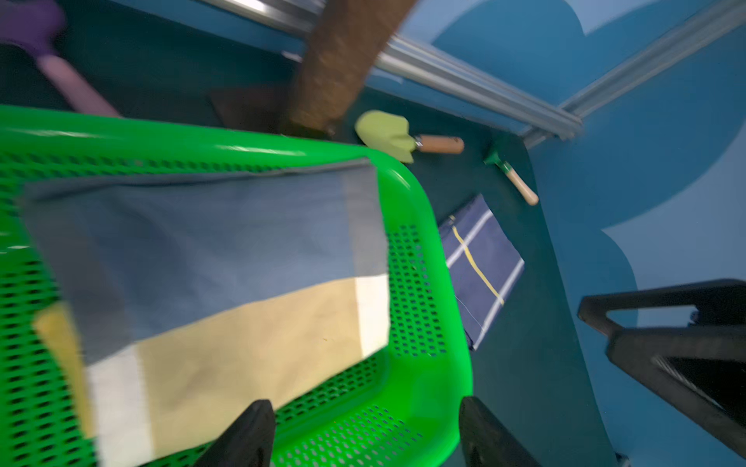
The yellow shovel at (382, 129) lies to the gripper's right.
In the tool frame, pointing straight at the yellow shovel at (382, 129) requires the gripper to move up.
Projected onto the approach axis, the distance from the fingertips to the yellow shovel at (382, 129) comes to 341 millimetres.
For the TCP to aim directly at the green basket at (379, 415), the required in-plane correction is 9 millimetres to the right and 174 millimetres down.
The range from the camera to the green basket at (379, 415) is 258 millimetres.
